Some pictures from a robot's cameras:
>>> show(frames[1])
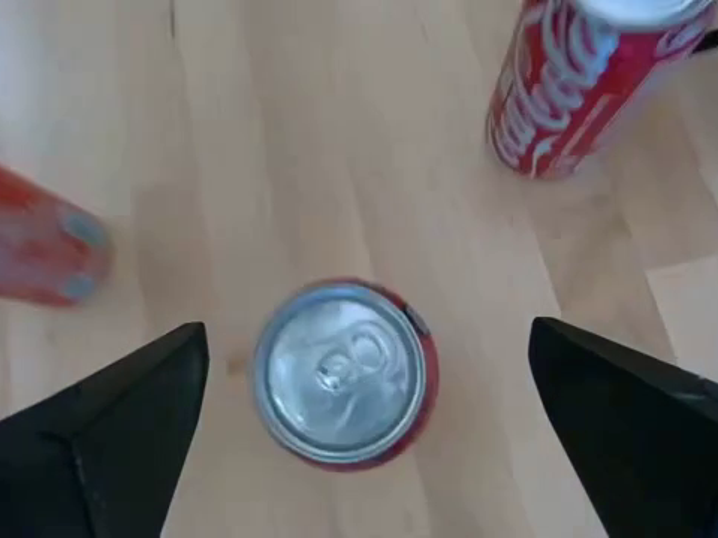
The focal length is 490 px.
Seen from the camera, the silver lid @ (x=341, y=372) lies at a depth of 15.0 cm.
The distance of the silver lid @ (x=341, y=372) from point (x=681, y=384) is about 9.0 cm.
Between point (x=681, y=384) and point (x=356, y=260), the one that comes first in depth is point (x=681, y=384).
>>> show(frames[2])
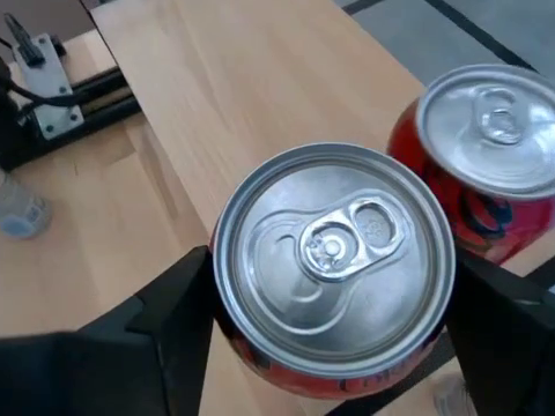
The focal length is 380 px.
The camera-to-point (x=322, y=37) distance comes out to 31.9 cm.
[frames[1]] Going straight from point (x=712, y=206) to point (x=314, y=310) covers 24.3 cm.
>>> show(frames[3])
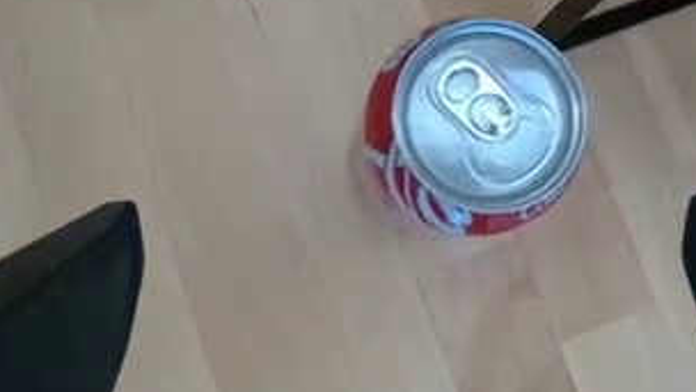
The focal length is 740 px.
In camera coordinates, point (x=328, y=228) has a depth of 32.3 cm.
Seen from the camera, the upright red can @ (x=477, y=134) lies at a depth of 20.5 cm.
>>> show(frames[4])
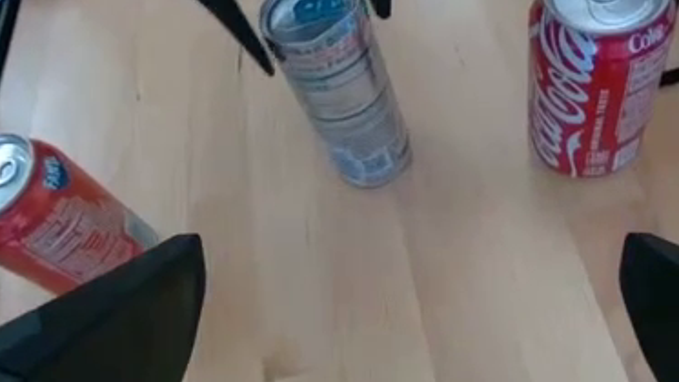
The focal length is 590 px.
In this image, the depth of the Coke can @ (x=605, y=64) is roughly 25.5 cm.
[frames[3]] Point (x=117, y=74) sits 32.3 cm from the camera.
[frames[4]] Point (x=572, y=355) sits 30.2 cm from the camera.
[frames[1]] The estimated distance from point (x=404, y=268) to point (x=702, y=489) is 21.7 cm.
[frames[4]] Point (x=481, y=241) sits 34.5 cm from the camera.
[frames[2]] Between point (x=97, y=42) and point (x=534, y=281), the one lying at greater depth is point (x=97, y=42).
